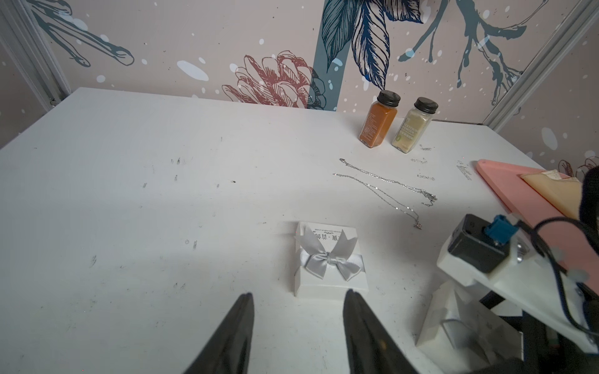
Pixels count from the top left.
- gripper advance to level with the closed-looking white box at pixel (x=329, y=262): 10.3 cm
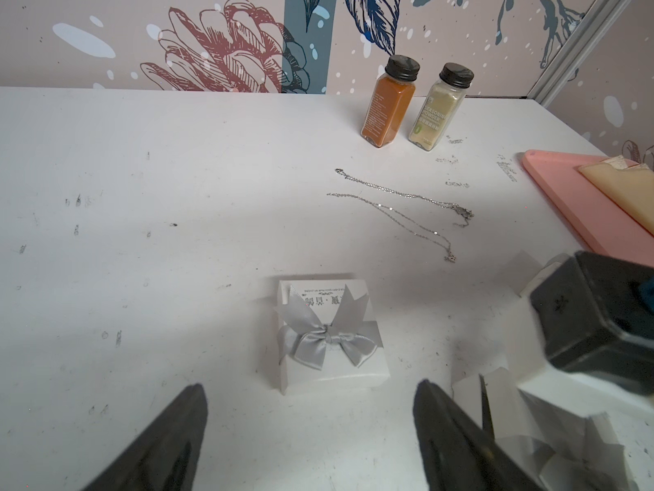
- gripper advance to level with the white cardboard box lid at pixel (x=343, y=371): 6.8 cm
